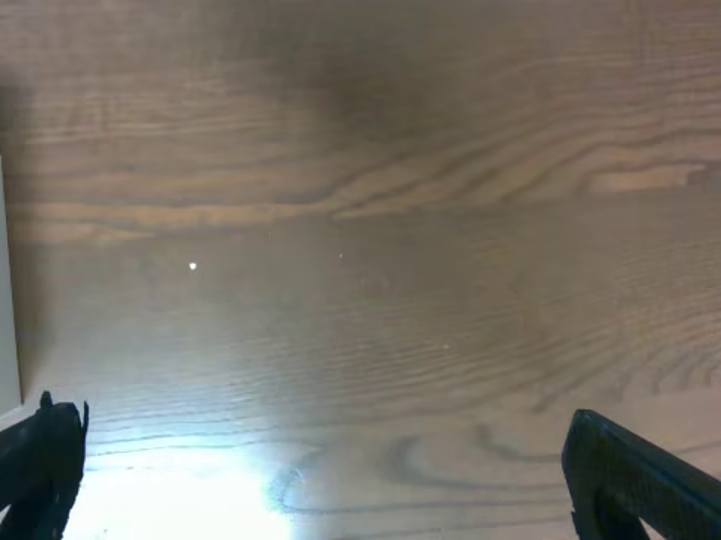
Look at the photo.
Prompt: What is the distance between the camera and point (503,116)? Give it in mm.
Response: about 426 millimetres

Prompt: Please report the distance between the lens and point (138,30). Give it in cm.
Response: about 36.5 centimetres

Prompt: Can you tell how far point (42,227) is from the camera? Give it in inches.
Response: about 13.5 inches

